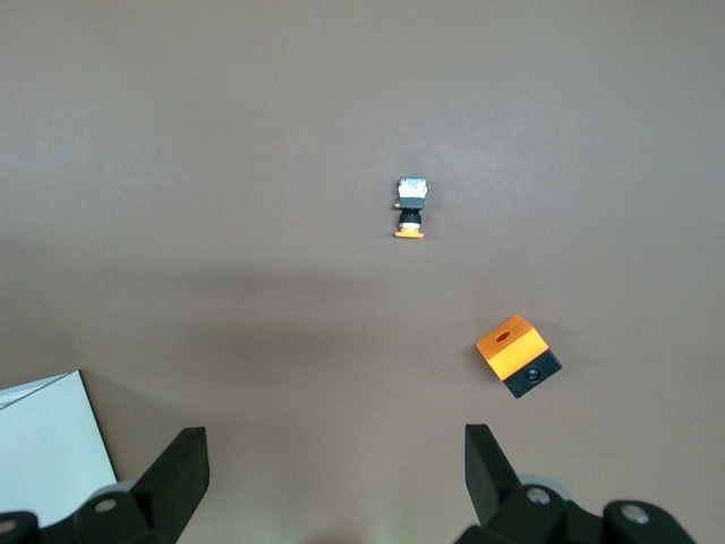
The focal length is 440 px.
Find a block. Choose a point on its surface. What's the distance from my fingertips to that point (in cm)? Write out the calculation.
Where the fingertips would meet: pixel (336, 433), depth: about 16.4 cm
Block: pixel (514, 350), depth: about 54.4 cm
Ahead = object depth - fingertip depth = 54.4 - 16.4 = 38.0 cm
Right of the fingertips: about 19.7 cm
Down from the fingertips: about 3.6 cm
Total distance = sqrt(ahead^2 + right^2 + down^2) = sqrt(38.0^2 + 19.7^2 + 3.6^2) = 43.0 cm
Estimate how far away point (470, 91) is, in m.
0.57
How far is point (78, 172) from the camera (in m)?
0.61
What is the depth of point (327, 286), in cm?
61.9
